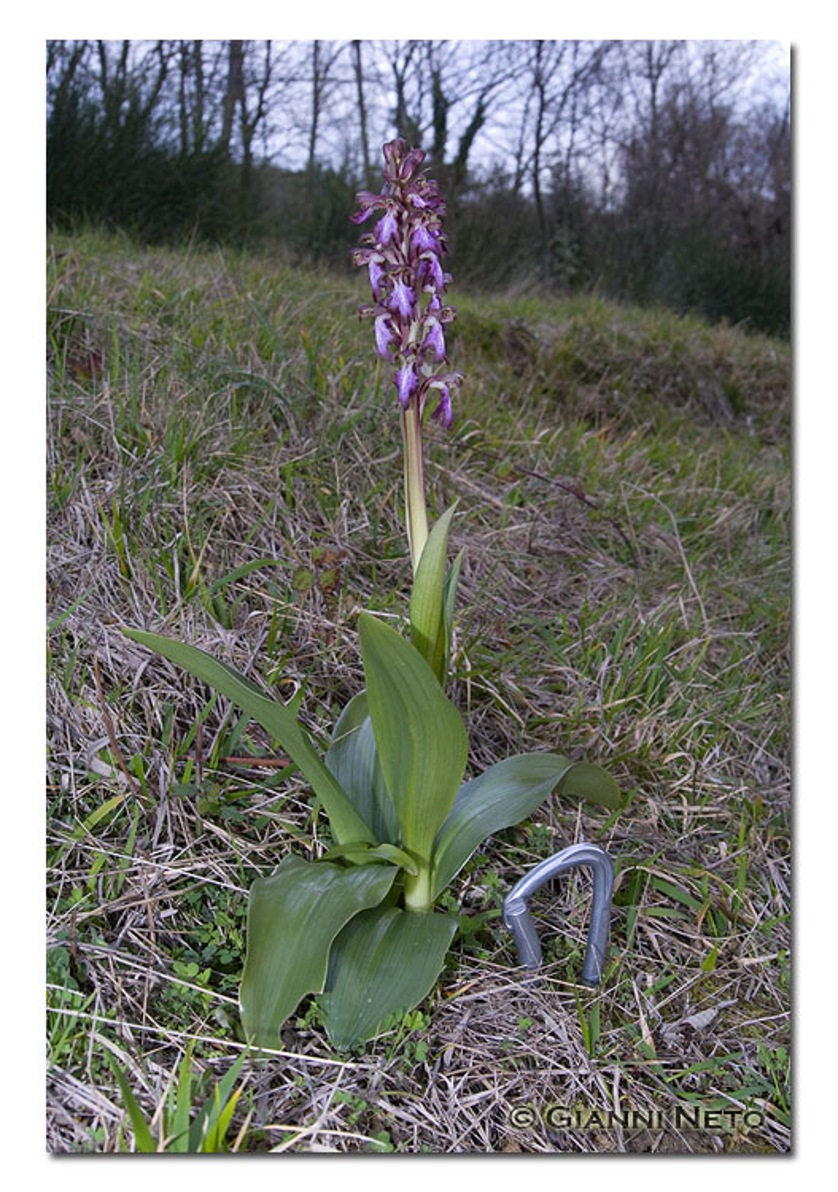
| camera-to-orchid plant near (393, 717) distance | 634 mm |
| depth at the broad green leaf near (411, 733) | 636 mm |
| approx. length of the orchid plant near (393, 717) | 484 mm |
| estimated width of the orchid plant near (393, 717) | 273 mm |
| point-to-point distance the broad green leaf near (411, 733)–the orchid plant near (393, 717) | 13 mm |
